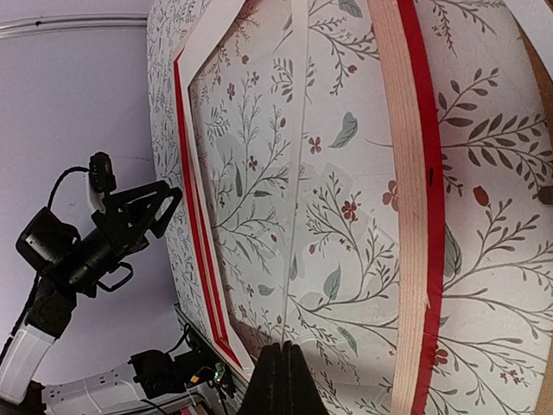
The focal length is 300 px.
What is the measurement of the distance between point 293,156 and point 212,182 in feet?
0.522

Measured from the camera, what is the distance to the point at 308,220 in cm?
21.2

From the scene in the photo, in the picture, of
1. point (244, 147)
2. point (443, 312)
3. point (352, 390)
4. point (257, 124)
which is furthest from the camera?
point (244, 147)

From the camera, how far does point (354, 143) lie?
16.7 cm

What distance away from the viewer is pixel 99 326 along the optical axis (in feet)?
1.911

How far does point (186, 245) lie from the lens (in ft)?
1.611

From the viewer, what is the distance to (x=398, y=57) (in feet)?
0.384

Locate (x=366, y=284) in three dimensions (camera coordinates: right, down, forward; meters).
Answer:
(0.056, 0.049, 0.176)

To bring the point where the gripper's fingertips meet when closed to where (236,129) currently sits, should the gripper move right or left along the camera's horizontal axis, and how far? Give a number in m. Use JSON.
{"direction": "left", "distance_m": 0.042}

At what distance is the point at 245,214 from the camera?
29.1 centimetres

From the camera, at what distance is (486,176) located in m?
0.107

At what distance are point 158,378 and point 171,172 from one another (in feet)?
1.199

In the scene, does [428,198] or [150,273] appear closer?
[428,198]

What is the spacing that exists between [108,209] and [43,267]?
5.40 inches

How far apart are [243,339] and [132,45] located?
698 mm

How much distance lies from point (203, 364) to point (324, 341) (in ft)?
1.215

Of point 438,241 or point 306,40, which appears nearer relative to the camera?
point 438,241

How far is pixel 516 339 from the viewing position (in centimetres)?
9.8

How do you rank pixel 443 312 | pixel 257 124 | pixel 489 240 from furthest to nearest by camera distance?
pixel 257 124
pixel 443 312
pixel 489 240

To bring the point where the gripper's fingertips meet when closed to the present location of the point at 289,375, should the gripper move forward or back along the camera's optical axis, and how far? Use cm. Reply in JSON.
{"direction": "back", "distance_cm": 1.9}

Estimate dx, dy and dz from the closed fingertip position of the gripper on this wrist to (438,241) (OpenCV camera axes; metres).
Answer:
(0.075, -0.035, 0.033)

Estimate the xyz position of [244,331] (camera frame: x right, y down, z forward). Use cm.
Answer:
(-4.2, 15.9, 34.9)

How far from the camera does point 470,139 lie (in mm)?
110

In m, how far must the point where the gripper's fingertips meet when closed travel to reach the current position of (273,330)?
0.209

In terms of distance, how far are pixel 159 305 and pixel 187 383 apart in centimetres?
27.4

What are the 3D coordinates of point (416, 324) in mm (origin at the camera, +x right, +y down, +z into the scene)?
(71, 61, 132)

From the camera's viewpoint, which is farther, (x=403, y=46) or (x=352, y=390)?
(x=352, y=390)
